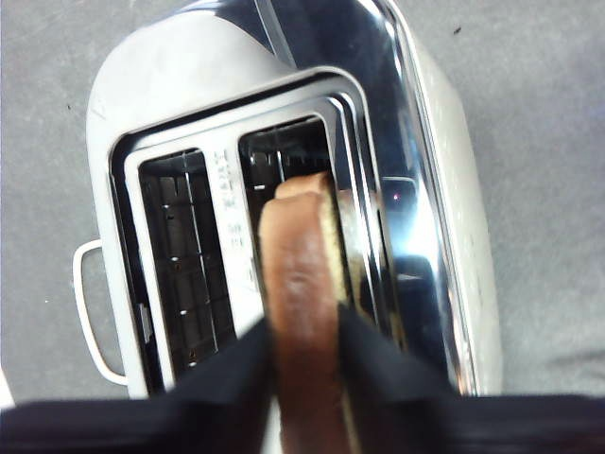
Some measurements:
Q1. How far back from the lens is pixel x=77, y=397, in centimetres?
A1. 50.9 cm

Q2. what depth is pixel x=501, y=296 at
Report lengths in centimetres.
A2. 29.9 cm

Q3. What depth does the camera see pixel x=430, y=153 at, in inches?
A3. 5.6 in

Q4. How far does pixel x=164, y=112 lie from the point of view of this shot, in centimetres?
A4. 18.0 cm

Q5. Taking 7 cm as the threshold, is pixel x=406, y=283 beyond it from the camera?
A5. Yep

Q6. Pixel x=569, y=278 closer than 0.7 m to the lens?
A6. Yep

